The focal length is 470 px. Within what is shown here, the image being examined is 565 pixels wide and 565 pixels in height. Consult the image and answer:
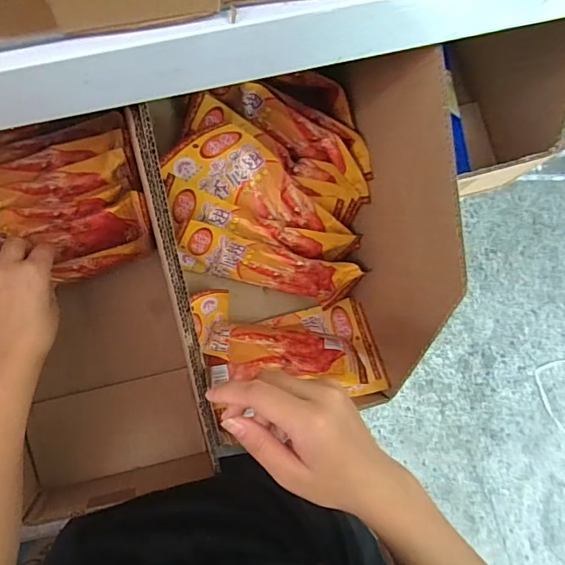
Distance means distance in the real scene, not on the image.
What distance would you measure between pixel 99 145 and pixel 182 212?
9.8 cm

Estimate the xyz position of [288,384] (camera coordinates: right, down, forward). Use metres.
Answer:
(0.001, 0.065, 0.299)

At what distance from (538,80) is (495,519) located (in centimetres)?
120.4

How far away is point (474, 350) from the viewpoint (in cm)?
144.9

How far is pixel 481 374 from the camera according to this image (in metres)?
1.437

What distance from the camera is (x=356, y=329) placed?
0.569m

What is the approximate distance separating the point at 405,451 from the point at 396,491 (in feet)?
3.649

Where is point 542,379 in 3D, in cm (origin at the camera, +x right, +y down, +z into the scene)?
(70.8, 28.5, 147.1)

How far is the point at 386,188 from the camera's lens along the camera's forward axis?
45.1cm

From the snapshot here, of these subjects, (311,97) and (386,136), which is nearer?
(386,136)

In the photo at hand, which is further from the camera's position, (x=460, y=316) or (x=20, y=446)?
(x=460, y=316)

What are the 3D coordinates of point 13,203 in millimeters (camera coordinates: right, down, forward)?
(-252, -74, 407)

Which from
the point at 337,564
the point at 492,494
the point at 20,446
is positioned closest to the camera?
the point at 20,446

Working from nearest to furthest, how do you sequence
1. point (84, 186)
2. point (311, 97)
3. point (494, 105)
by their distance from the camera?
point (84, 186) → point (311, 97) → point (494, 105)

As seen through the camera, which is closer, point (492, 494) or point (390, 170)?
point (390, 170)

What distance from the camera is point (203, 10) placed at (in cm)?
24.3

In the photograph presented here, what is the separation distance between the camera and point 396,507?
0.301 m

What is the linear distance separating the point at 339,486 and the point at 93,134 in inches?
14.00

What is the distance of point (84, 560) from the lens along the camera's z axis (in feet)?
1.048

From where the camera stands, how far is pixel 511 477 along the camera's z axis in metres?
1.388

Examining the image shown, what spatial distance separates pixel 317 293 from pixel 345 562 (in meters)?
0.279

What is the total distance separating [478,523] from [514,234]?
82.2cm

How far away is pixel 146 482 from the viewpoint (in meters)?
0.451
